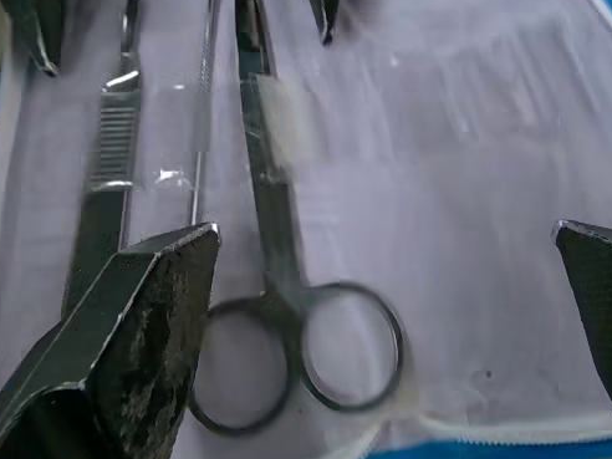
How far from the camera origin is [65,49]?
149 millimetres

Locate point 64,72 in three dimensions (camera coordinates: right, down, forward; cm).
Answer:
(-7.1, -4.6, 14.6)

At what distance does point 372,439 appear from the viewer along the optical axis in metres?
0.107

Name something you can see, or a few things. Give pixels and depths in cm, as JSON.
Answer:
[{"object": "scissors", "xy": [268, 239], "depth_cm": 12.2}, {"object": "probe", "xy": [200, 111], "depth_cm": 14.0}]

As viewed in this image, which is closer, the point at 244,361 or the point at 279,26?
the point at 244,361

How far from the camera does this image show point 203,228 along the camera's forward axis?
0.097 meters

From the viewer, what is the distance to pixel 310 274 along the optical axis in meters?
0.122

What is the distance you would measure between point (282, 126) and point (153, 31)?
0.174 ft

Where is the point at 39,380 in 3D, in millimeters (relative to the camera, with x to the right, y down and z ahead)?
(-30, 17, 58)

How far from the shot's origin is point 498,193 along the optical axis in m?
0.133

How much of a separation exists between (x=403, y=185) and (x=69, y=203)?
0.089 metres

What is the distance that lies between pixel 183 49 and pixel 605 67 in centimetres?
12.9

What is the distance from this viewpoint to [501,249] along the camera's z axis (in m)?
0.126

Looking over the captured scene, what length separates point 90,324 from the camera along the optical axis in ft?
0.206

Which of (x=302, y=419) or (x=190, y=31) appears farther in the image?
(x=190, y=31)

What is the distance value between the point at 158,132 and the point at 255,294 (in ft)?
0.180

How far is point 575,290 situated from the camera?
9.3 cm
